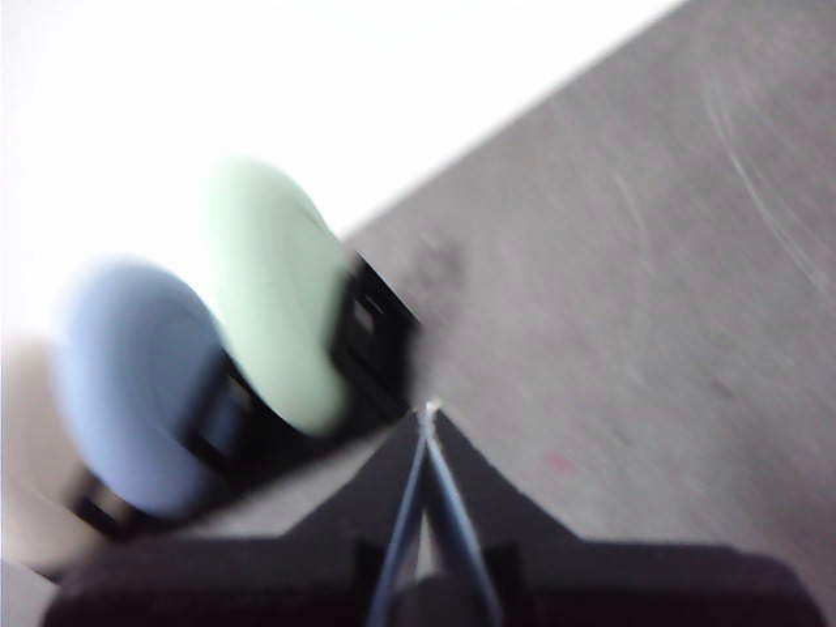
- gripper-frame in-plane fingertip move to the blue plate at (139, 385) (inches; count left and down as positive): 8, 5
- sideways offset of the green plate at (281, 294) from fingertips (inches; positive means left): 4
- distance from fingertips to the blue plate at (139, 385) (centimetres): 36
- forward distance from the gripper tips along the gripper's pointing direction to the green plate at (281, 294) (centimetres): 23
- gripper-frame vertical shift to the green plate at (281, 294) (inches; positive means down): 2
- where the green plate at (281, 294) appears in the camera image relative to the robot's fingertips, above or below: above
